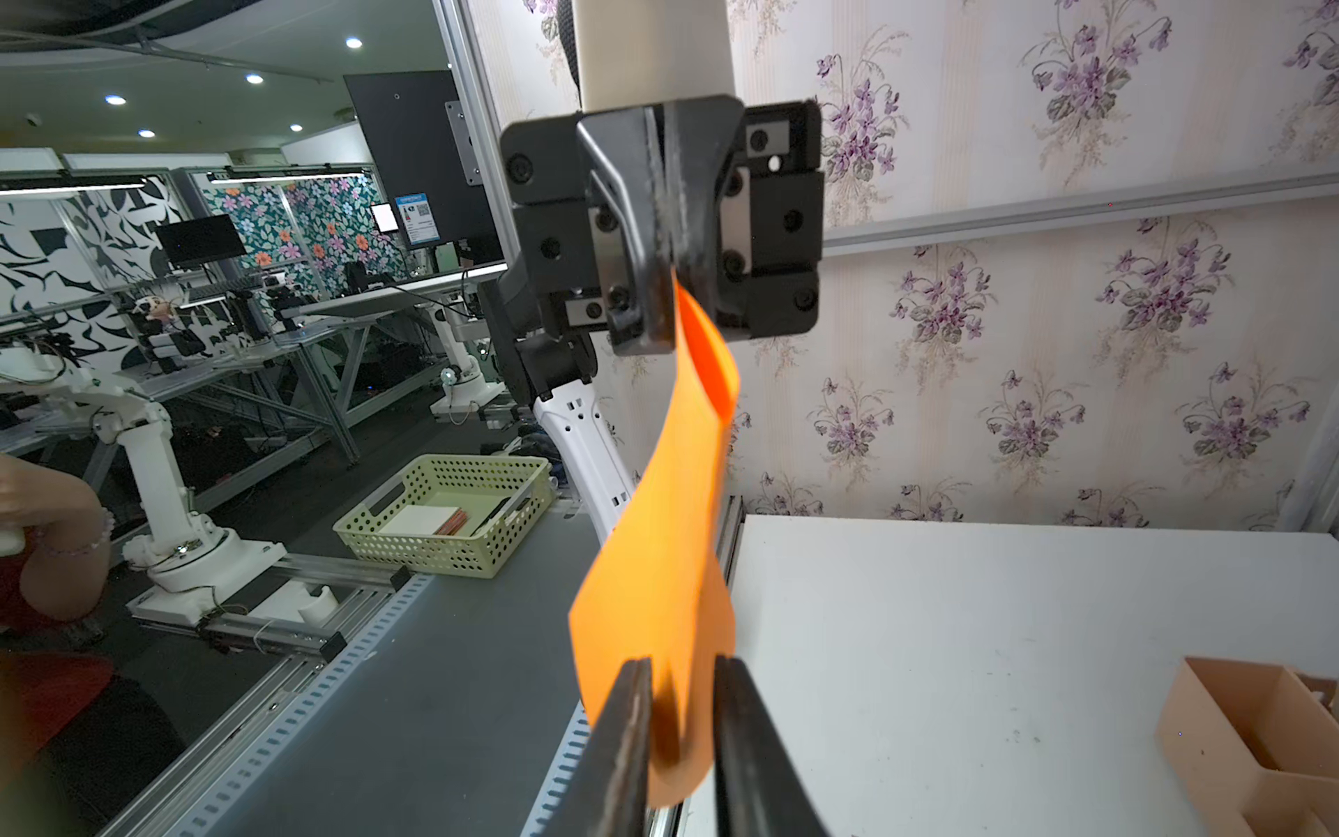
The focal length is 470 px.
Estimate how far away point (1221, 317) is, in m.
0.55
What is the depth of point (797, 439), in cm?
75.5
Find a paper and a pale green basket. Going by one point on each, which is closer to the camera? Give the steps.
Paper: at (420, 228), depth ≈ 75.5 cm
Pale green basket: at (471, 483), depth ≈ 91.3 cm
Compare the depths: 75.5 < 91.3
Closer: paper
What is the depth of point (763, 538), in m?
0.71
